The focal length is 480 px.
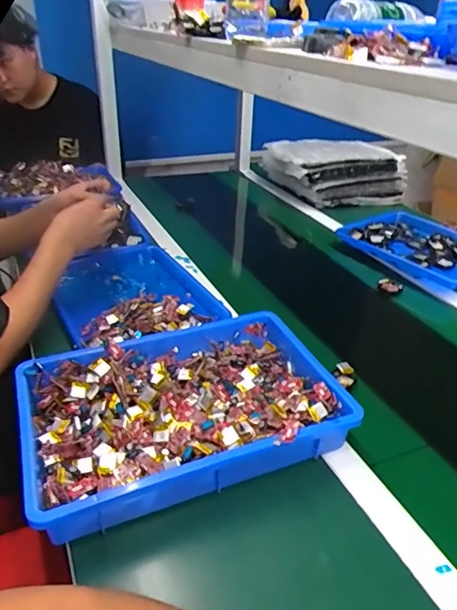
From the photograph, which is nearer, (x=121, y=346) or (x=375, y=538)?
(x=375, y=538)

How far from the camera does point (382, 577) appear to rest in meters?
0.475

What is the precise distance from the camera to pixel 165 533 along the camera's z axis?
1.645ft

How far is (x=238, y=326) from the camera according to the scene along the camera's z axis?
2.328 feet

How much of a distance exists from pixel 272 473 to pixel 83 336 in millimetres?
384

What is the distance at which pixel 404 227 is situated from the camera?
1.118 m

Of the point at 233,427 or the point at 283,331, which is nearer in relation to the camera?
the point at 233,427

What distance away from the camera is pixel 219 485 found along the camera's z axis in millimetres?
518

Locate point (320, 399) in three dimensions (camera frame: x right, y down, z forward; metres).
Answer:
(0.112, 0.116, 0.584)

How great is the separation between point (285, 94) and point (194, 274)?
0.472 meters

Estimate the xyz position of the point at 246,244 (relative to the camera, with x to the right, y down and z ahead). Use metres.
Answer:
(0.061, -0.209, 1.643)

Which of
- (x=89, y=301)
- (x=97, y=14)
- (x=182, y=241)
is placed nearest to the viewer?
(x=89, y=301)

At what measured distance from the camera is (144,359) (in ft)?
2.149

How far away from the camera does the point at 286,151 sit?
4.273 ft

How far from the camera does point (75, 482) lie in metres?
0.497

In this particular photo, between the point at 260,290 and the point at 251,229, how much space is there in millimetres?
218

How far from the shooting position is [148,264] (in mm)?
973

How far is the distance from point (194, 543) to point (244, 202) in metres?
1.212

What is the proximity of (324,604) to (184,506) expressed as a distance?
0.555 feet

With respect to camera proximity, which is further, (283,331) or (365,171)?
(365,171)

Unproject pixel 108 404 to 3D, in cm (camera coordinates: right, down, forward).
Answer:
(-14.4, 11.9, 57.6)

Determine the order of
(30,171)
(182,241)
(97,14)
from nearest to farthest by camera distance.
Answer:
1. (97,14)
2. (30,171)
3. (182,241)

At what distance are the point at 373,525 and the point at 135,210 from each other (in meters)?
0.899
